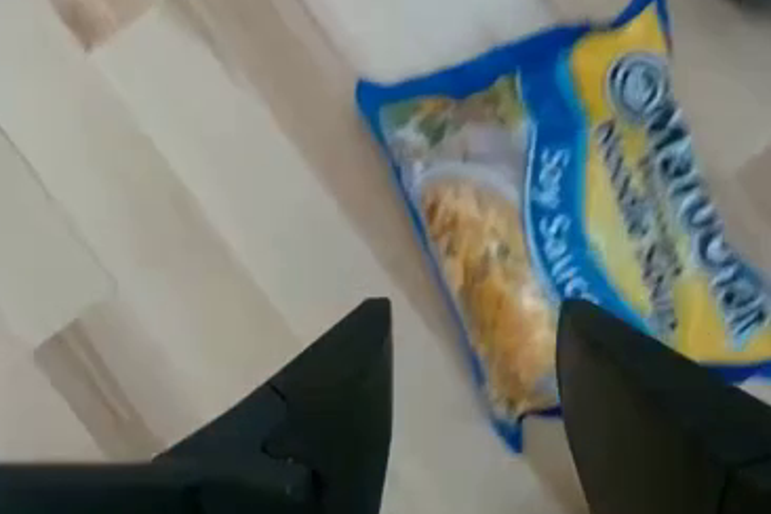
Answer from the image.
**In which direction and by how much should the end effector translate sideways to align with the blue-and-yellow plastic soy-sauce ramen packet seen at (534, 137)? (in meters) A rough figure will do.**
0.03 m right

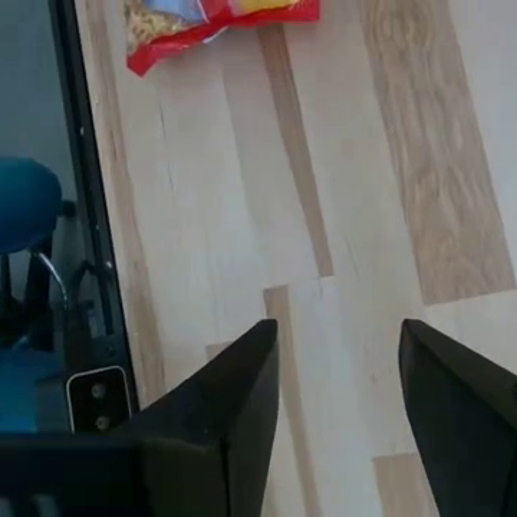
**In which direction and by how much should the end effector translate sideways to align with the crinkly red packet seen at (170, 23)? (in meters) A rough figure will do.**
0.08 m left

